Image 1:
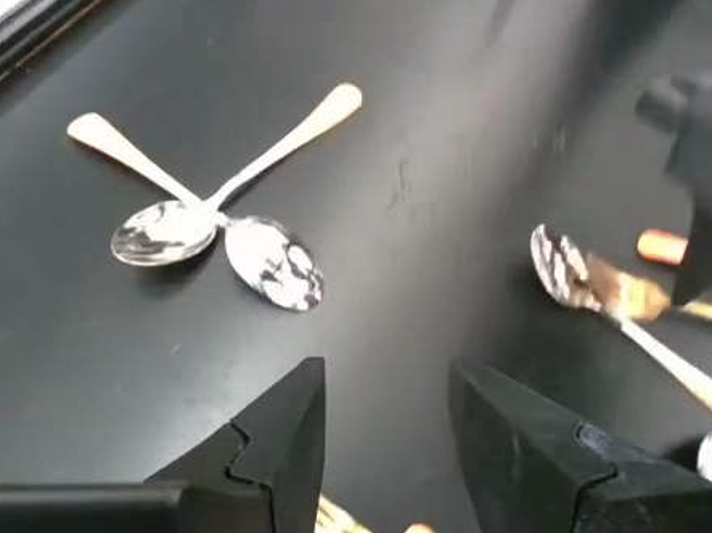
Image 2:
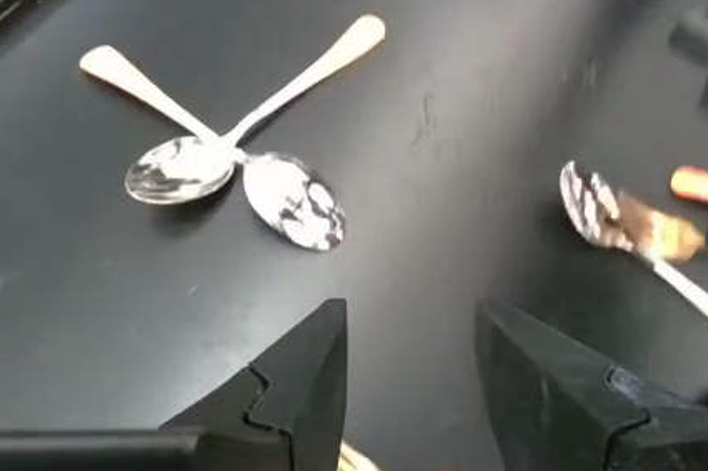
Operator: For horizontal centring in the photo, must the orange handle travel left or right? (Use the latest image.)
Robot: left
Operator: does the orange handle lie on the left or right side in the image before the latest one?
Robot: right
